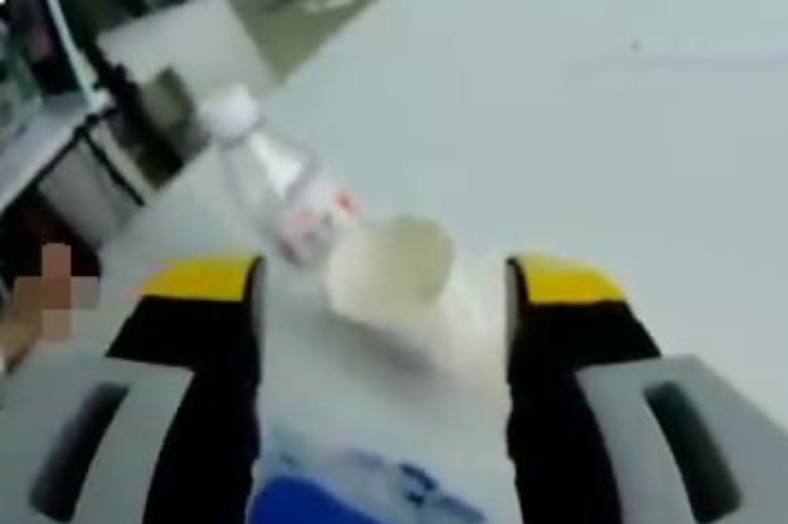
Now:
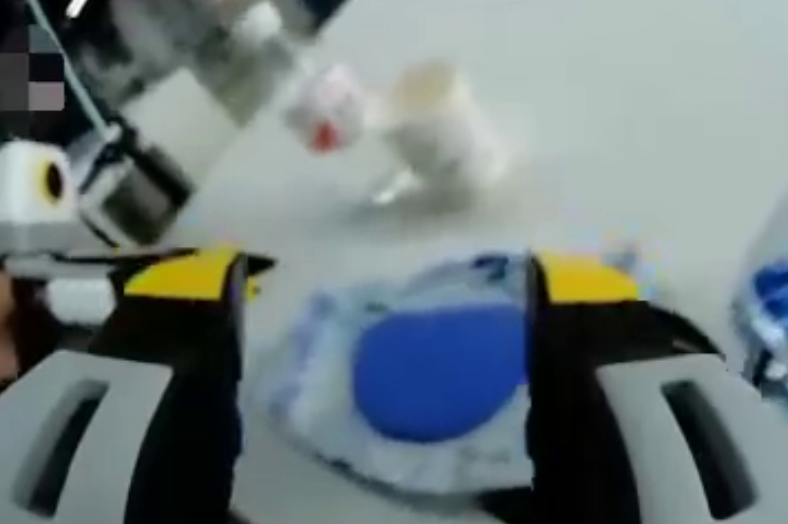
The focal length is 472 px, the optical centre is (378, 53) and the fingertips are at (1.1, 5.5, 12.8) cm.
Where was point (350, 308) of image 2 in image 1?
[269, 452]
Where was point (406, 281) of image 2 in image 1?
[328, 453]
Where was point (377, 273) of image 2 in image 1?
[306, 423]
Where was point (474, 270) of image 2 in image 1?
[399, 475]
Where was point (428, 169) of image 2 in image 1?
[389, 348]
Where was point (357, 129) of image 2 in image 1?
[324, 262]
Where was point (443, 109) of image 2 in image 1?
[419, 315]
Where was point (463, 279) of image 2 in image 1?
[385, 480]
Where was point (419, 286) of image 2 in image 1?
[340, 464]
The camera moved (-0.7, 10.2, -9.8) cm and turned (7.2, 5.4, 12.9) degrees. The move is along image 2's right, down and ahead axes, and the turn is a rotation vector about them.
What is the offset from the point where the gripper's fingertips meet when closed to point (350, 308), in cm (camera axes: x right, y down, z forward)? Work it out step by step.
Match in image 1: (269, 452)
Lens distortion: too large to triangulate
Estimated depth ≈ 25.3 cm
Right of the camera ≈ -1.7 cm
Down from the camera ≈ 15.3 cm
From the fingertips = (right, down, depth) - fingertips = (-1.7, 15.3, 25.3) - (1.1, 5.5, 12.8) = (-2.8, 9.8, 12.5) cm
Between the fingers? no
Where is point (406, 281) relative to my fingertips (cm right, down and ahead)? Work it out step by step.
Match in image 1: (328, 453)
Lens distortion: too large to triangulate
Estimated depth ≈ 26.2 cm
Right of the camera ≈ 1.7 cm
Down from the camera ≈ 13.9 cm
From the fingertips = (right, down, depth) - fingertips = (1.7, 13.9, 26.2) - (1.1, 5.5, 12.8) = (0.6, 8.4, 13.4) cm
Between the fingers? no
